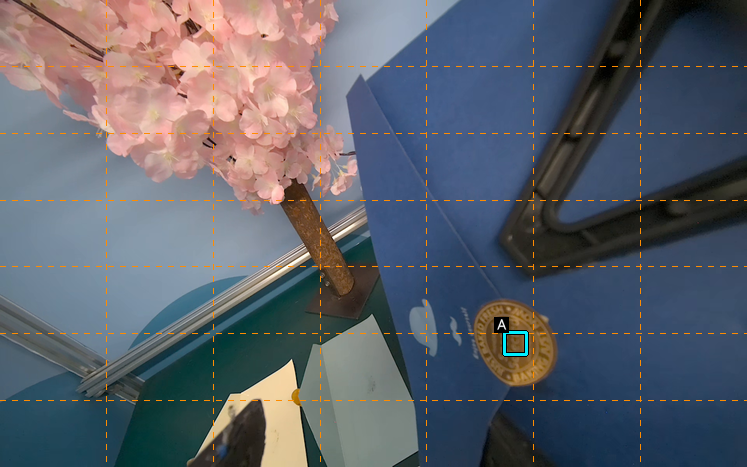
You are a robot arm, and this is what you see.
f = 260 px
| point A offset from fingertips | 1.6 inches right, then 1.4 inches up, then 0.4 inches back |
